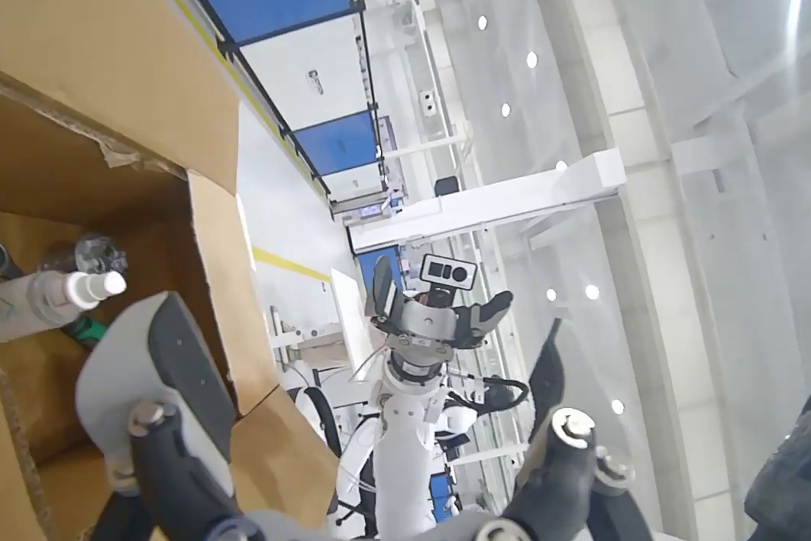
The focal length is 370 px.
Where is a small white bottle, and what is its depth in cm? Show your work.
Position in the image: (40, 302)
Opposite edges: (45, 271), (60, 325)
Apparent span = sqrt((60 - 45)^2 + (325 - 271)^2) = 56 px
Physical span ≈ 3.8 cm
Distance from the camera = focal length * physical span / apparent span = 370 * 3.8 / 56 = 25.1 cm
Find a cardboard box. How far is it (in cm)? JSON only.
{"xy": [70, 105], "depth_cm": 20.3}
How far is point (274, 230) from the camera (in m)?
3.26
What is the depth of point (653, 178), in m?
3.89
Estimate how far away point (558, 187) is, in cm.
462.2
